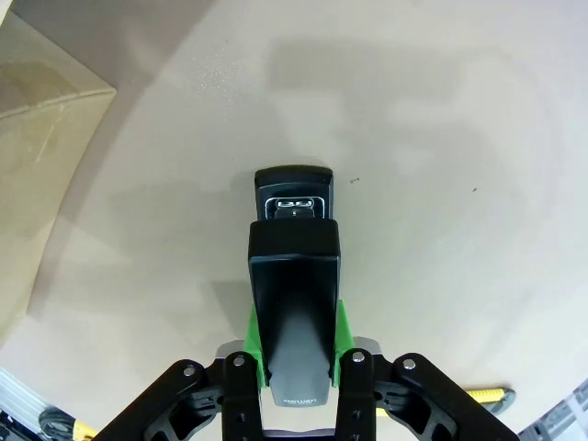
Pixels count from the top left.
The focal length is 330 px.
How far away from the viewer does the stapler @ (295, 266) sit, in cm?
10.3 cm
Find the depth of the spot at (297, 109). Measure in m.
0.127 m
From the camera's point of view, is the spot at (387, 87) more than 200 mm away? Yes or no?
No
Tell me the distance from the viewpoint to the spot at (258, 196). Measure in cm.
13.1 cm
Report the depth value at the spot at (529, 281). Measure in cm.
16.9 cm
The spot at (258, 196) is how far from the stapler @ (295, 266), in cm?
4.0 cm
